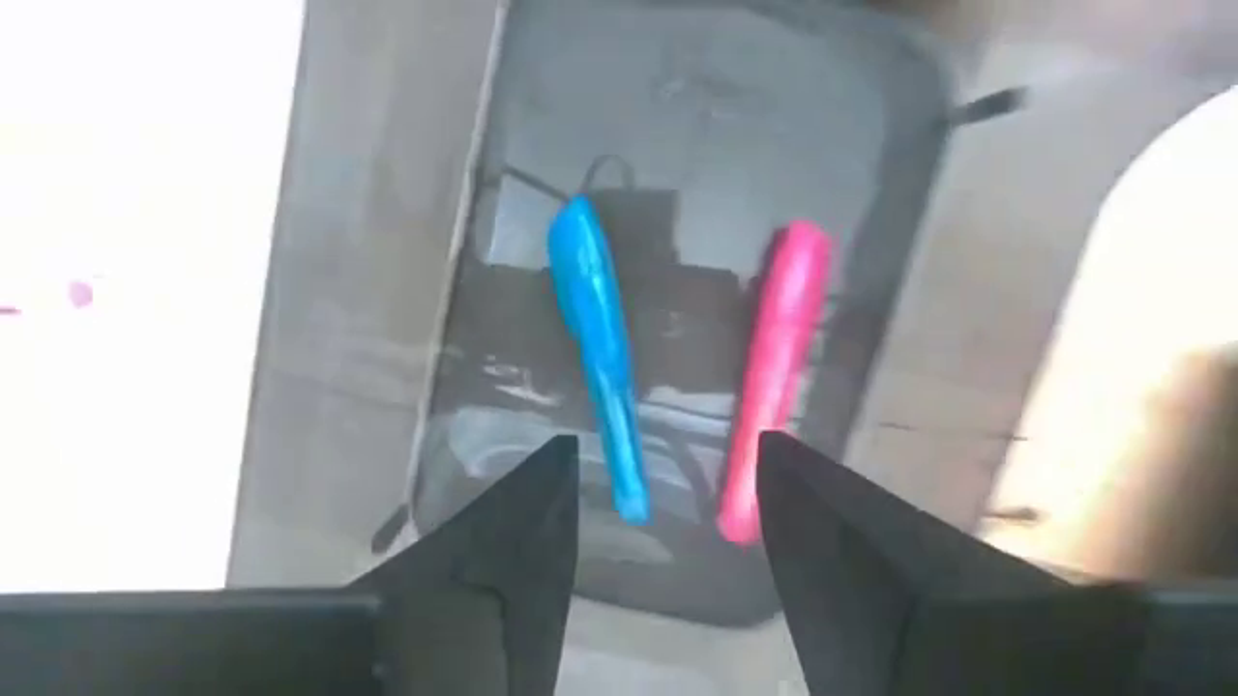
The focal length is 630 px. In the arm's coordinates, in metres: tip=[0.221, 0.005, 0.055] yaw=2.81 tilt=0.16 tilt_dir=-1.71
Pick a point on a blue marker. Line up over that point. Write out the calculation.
Blue marker: pixel (596, 352)
Spot straight below the gripper: (658, 367)
Offset right in the image ≈ -0.017 m
Offset up in the image ≈ 0.007 m
Image right, in the arm's axes = (cos(yaw), sin(yaw)) = (cos(2.81), sin(2.81)) = (-0.946, 0.326)
Image up, in the arm's axes = (-sin(yaw), cos(yaw)) = (-0.326, -0.946)
Move = offset right × image right + offset up × image up = -0.017 × (-0.946, 0.326) + 0.007 × (-0.326, -0.946) = (0.014, -0.012) m
Goal = tip + move = (0.221, 0.005) + (0.014, -0.012) = (0.235, -0.007) m
Length of the move = √(0.014² + (-0.012)²) = 0.018 m
Lined up to begin with (within 0.02 m)? 0.018 < 0.02, so yes
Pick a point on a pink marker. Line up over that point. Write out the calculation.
Pink marker: pixel (772, 368)
Spot straight below the gripper: (658, 367)
Offset right in the image ≈ 0.030 m
Offset up in the image ≈ 0.001 m
Image right, in the arm's axes = (cos(yaw), sin(yaw)) = (cos(2.81), sin(2.81)) = (-0.946, 0.326)
Image up, in the arm's axes = (-sin(yaw), cos(yaw)) = (-0.326, -0.946)
Move = offset right × image right + offset up × image up = 0.030 × (-0.946, 0.326) + 0.001 × (-0.326, -0.946) = (-0.029, 0.009) m
Goal = tip + move = (0.221, 0.005) + (-0.029, 0.009) = (0.192, 0.014) m
Length of the move = √((-0.029)² + 0.009²) = 0.030 m
Lined up to begin with (within 0.02 m)? 0.030 ≥ 0.02, so no
